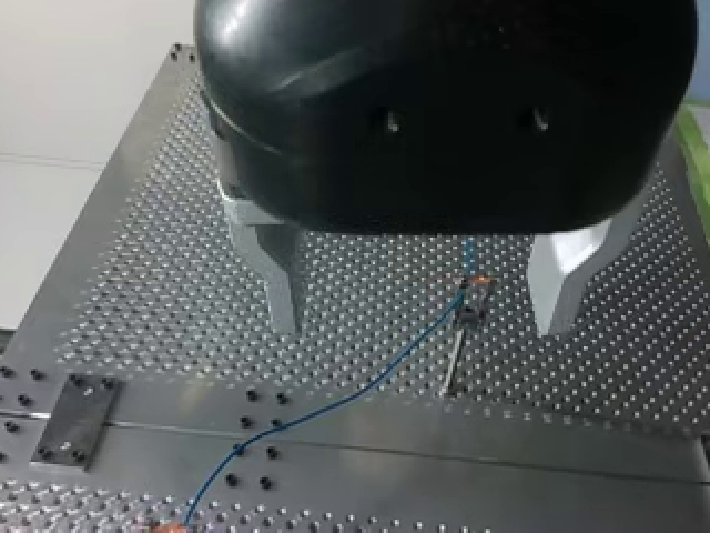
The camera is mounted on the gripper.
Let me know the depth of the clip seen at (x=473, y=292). About 22.8 in.
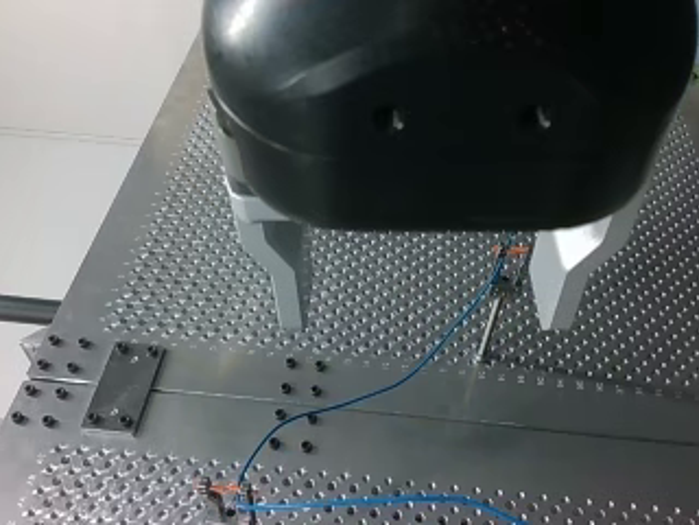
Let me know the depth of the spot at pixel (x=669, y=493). About 23.3 in.
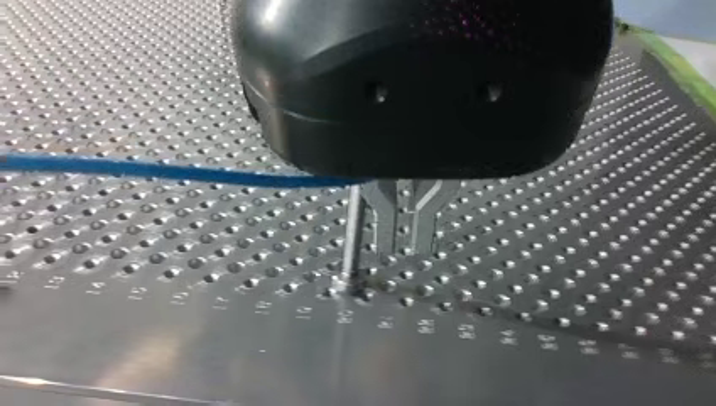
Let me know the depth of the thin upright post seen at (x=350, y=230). About 9.7 in.
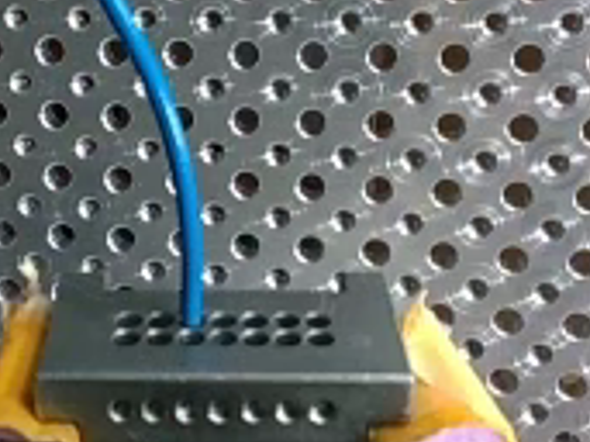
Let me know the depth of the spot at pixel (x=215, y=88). About 12.3 in.
